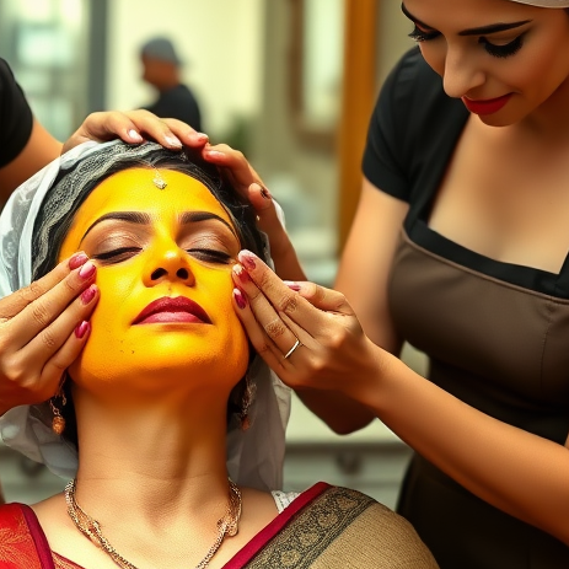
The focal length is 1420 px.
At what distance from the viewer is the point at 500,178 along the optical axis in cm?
167

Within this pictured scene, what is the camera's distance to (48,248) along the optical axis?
63.7 inches

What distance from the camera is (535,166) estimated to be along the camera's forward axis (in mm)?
1643

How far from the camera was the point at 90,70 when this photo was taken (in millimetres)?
3255

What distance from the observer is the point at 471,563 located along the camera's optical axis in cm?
171

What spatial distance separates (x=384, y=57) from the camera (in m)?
3.48

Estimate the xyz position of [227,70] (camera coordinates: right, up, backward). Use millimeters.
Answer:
(-132, 498, -3295)

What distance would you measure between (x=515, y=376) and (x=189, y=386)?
38 cm

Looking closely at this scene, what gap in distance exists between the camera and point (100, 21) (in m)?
3.25

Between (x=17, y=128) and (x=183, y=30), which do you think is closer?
(x=17, y=128)

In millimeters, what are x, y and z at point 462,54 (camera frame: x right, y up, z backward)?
(183, 237, -1473)

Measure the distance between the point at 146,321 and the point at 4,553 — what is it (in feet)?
0.93

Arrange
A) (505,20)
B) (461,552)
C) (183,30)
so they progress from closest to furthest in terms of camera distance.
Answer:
1. (505,20)
2. (461,552)
3. (183,30)

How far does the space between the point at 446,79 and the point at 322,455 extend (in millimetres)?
1716

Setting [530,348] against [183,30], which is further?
[183,30]

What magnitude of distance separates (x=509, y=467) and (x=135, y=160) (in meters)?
0.54

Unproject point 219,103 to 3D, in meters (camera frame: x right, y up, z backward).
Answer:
(-0.15, 0.42, -3.32)

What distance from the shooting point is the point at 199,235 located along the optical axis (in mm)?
1571

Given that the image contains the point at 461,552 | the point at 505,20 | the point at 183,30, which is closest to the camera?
the point at 505,20

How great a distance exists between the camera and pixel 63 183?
1.65 metres

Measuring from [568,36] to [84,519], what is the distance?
728 millimetres

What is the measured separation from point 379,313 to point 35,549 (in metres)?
0.58
